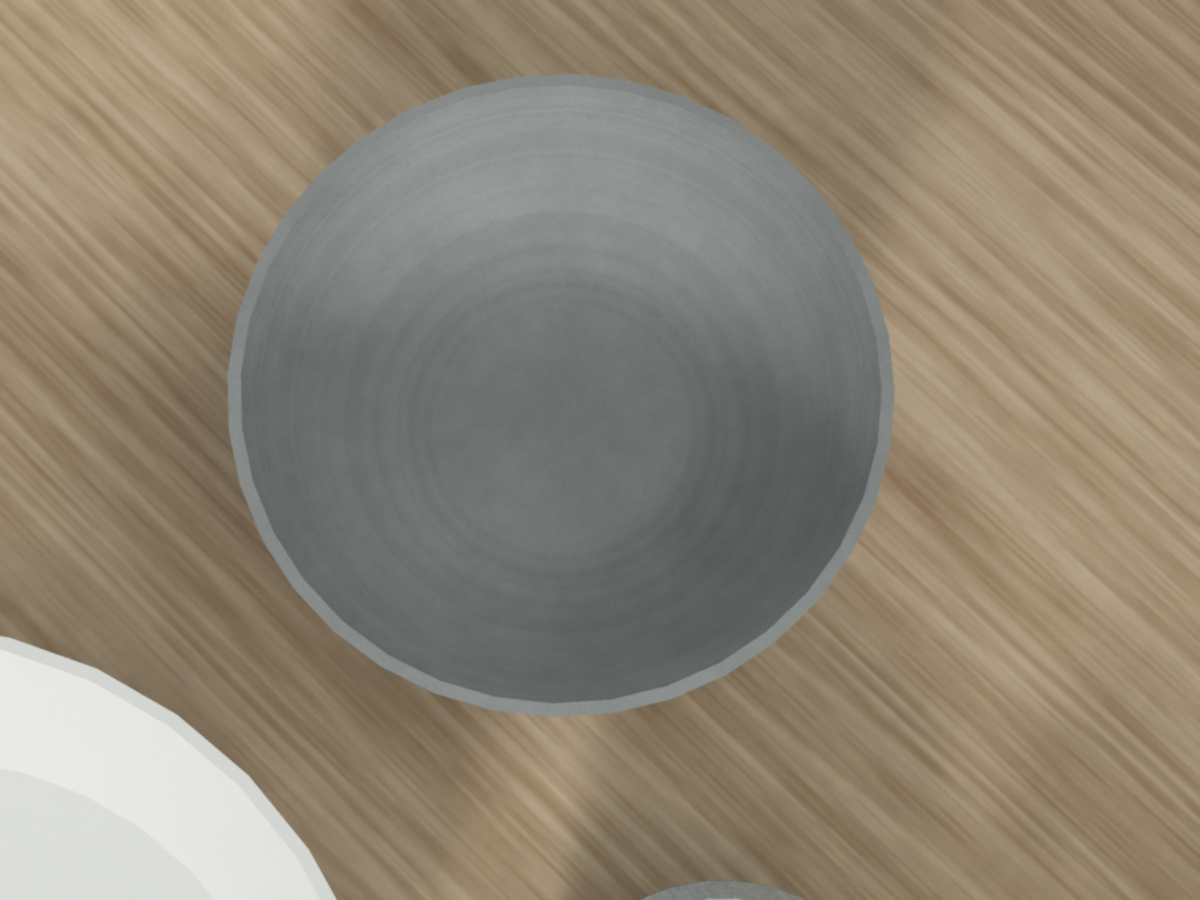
> how far away is the point at 628,558 from the bowl @ 560,395
45mm
> From the point at 125,667, how far is the point at 553,247?
149mm
> How far from the point at 894,728 is the point at 83,5?
283mm
